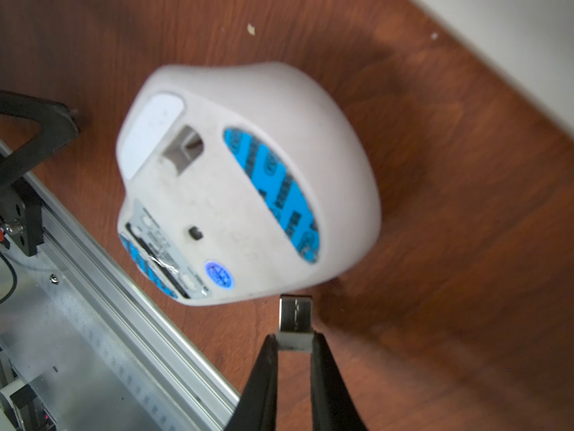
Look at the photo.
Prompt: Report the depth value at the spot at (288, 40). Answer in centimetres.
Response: 7.7 centimetres from the camera.

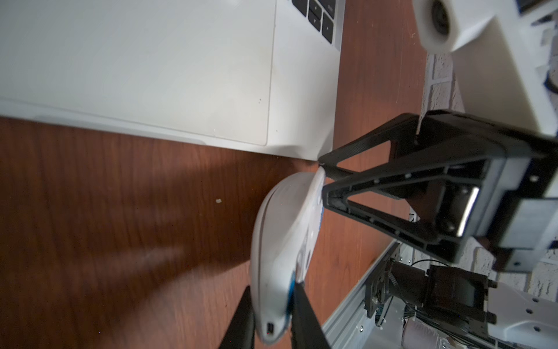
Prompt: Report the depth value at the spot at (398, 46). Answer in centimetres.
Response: 32.7 centimetres from the camera.

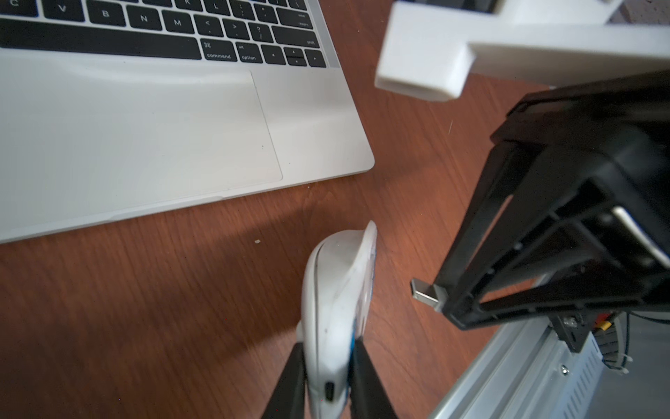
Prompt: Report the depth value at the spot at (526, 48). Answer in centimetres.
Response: 7.2 centimetres from the camera.

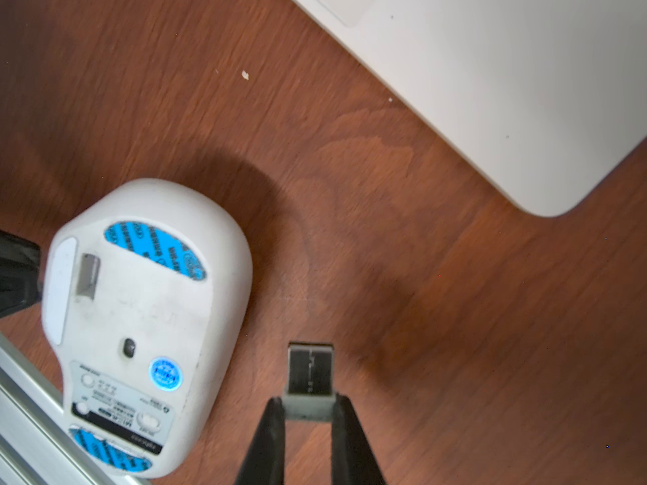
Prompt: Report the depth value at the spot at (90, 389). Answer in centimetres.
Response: 12.1 centimetres from the camera.

